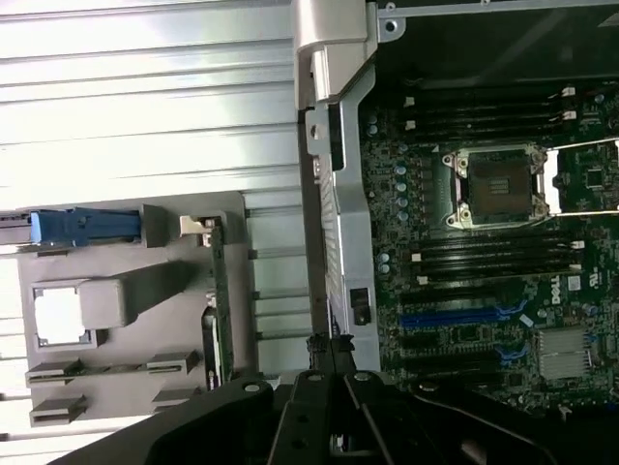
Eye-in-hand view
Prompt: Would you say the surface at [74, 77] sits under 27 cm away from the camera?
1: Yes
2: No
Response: 2

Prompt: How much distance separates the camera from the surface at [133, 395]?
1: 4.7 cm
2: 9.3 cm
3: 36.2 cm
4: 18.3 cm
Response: 3

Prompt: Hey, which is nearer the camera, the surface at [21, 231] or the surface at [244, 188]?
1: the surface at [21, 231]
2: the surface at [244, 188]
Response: 1

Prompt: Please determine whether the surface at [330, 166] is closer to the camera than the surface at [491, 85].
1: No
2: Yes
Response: 2

